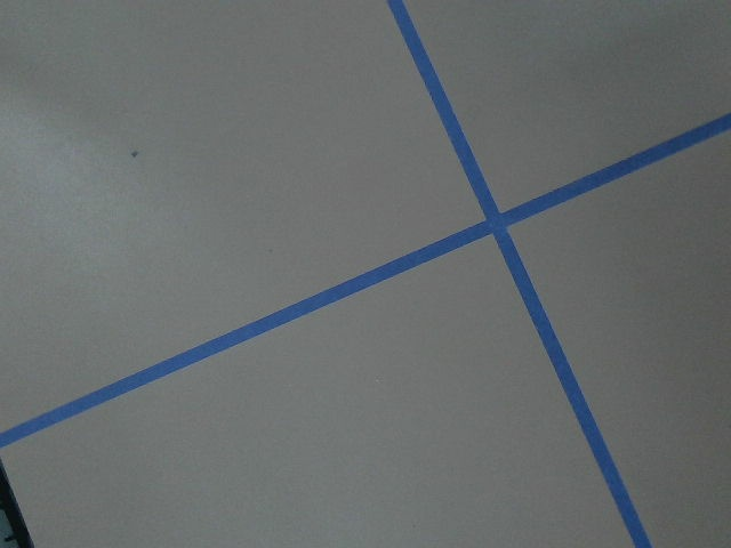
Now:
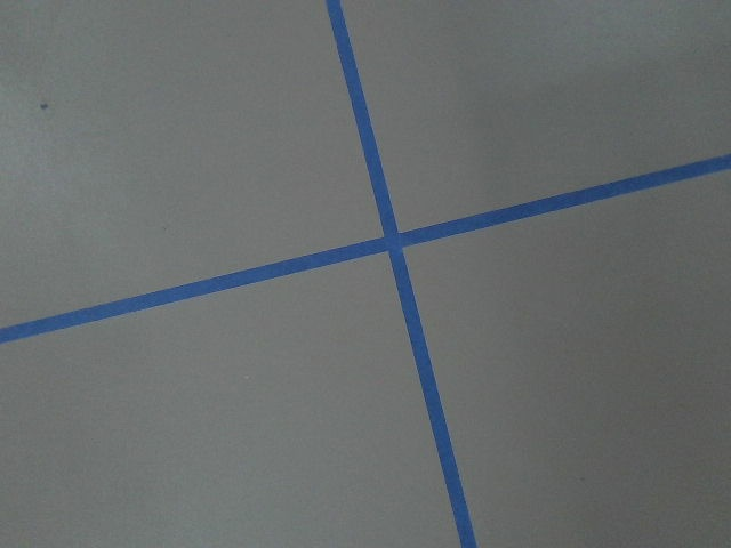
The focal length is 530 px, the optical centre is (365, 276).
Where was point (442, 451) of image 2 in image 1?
[583, 421]
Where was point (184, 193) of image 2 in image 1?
[282, 213]
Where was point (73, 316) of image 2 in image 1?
[200, 350]
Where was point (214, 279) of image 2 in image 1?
[326, 291]
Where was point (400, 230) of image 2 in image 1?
[501, 209]
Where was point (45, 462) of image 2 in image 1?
[200, 491]
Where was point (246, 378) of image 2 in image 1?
[375, 381]
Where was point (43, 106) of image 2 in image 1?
[134, 154]
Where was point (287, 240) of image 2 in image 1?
[390, 240]
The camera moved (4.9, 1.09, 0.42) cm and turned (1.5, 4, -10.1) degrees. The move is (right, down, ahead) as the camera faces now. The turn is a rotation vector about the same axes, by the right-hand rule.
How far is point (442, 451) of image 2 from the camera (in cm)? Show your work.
Match in image 1: (583, 421)
Lens distortion: small
Without the rotation = (583, 421) rotated by (-1.5, -4, 10.1) degrees = (513, 465)
Disparity in x = 513 - 442 = 71 px
Pixels from centre = 513 - 365 = 148 px
Depth = (focal length * move right - pixels from centre * move ahead) / disparity = (530 * 4.9 - 148 * 0.42) / 71 = (2597 - 62.16) / 71 = 2534.84 / 71 = 35.7 cm
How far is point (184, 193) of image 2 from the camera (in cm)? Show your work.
Match in image 1: (282, 213)
Lens distortion: small
Without the rotation = (282, 213) rotated by (-1.5, -4, 10.1) degrees = (255, 209)
Disparity in x = 255 - 184 = 71 px
Pixels from centre = 255 - 365 = -110 px
Depth = (focal length * move right - pixels from centre * move ahead) / disparity = (530 * 4.9 - (-110) * 0.42) / 71 = (2597 - (-46.2)) / 71 = 2643.2 / 71 = 37.2 cm
